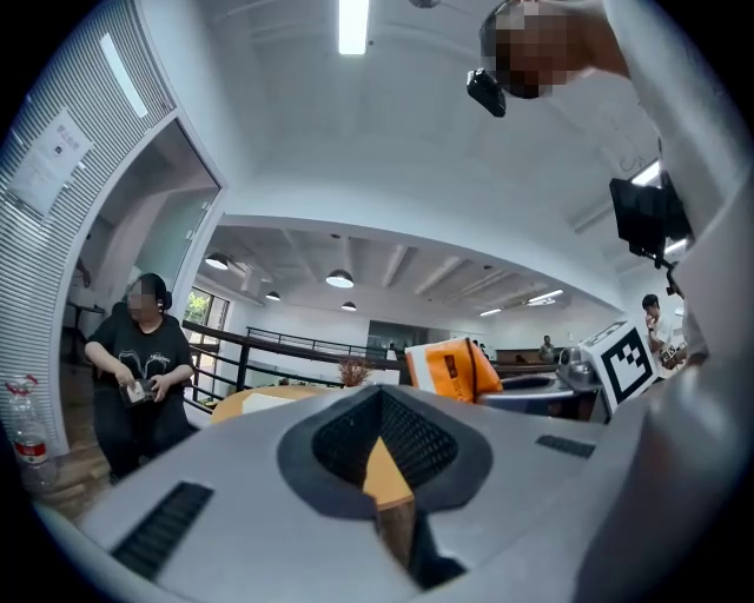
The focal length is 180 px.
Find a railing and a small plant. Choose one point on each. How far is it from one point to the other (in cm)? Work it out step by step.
Railing: at (271, 333), depth: about 497.3 cm
Small plant: at (355, 369), depth: about 91.5 cm
Difference across the image: about 321.4 cm
Depth difference = 497.3 - 91.5 = 405.8 cm
Distance = sqrt(difference across the image^2 + depth difference^2) = sqrt(321.4^2 + 405.8^2) = 517.7 cm
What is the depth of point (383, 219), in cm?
139.1
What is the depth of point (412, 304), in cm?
565.1
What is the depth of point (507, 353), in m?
5.02
